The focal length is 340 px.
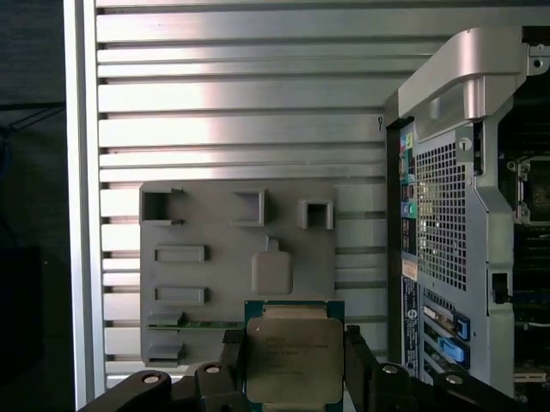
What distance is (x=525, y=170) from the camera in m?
0.361

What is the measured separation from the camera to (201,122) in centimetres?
38.8

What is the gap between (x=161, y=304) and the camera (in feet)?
1.250

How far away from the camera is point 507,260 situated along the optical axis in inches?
8.49

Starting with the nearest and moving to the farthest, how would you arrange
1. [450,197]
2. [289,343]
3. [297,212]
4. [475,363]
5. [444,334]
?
[289,343]
[475,363]
[450,197]
[444,334]
[297,212]

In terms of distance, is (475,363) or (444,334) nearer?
(475,363)

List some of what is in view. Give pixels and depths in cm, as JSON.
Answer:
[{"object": "grey fixture plate", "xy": [235, 265], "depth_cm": 38.2}, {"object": "cpu", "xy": [292, 359], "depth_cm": 14.8}]

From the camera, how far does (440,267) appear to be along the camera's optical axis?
0.284 m

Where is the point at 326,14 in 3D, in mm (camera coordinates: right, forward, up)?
(61, 386, 223)

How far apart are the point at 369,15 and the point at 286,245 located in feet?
0.914

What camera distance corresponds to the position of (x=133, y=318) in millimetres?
390

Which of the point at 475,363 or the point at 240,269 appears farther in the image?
the point at 240,269

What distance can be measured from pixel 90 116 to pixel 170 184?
0.402ft

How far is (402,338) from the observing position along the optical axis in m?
0.374

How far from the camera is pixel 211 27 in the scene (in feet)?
1.269

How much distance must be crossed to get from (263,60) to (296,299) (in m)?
0.273

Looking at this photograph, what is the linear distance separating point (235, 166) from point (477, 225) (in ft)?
0.817

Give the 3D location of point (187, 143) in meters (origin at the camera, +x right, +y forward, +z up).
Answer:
(-0.097, 0.388, 0.075)
